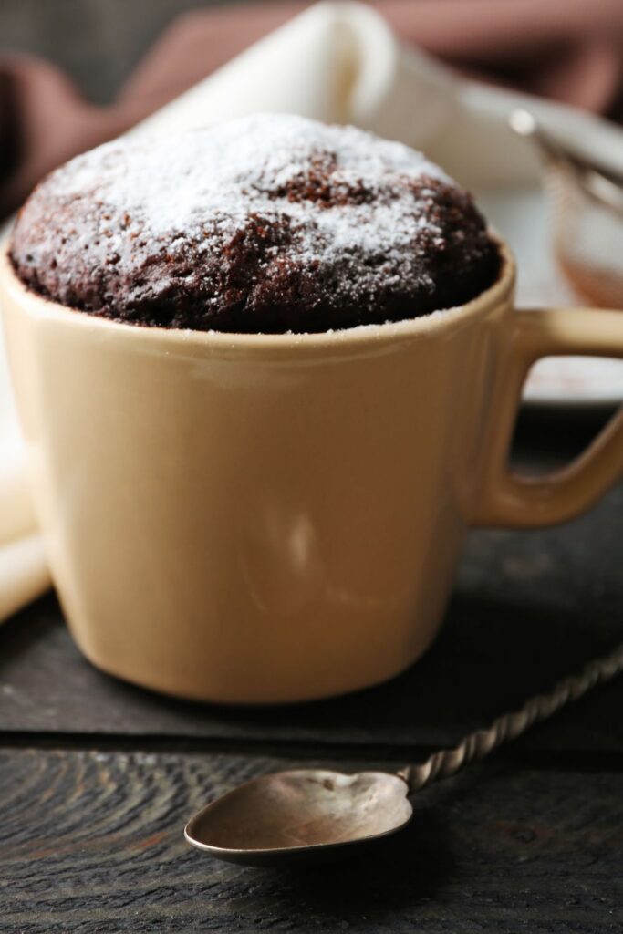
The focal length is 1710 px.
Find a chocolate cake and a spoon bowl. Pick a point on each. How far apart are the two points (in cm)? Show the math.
Chocolate cake: pixel (254, 231), depth ≈ 27.0 cm
Spoon bowl: pixel (300, 817), depth ≈ 26.7 cm
Difference across the image ≈ 9.2 cm
Depth difference = 27.0 - 26.7 = 0.3 cm
Total distance = sqrt(difference across the image^2 + depth difference^2) = sqrt(9.2^2 + 0.3^2) = 9.2 cm
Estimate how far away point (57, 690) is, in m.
0.305
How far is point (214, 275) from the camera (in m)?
0.267
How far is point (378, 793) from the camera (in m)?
0.272
